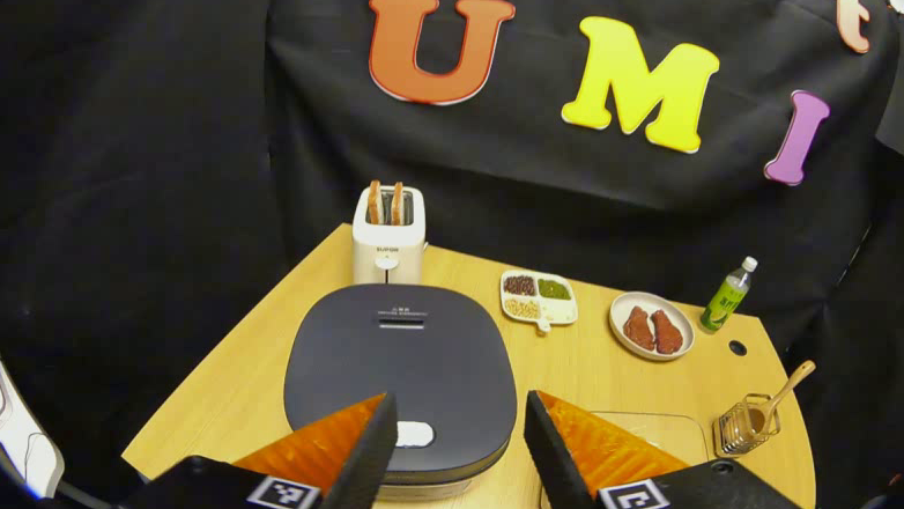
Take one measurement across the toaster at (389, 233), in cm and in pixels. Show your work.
Physical size ≈ 11.0 cm
Edges: (353, 233), (424, 233)
Size in pixels = 424 − 353 = 71 px
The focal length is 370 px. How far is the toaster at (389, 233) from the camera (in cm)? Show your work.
Depth = focal length × physical size ÷ size in pixels = 370 × 11.0 ÷ 71 = 57.3 cm
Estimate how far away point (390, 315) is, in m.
0.354
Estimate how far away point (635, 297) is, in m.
0.712
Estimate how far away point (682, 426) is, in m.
0.437
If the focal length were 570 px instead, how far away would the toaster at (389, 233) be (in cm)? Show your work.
Depth = focal length × physical size ÷ size in pixels = 570 × 11.0 ÷ 71 = 88.3 cm
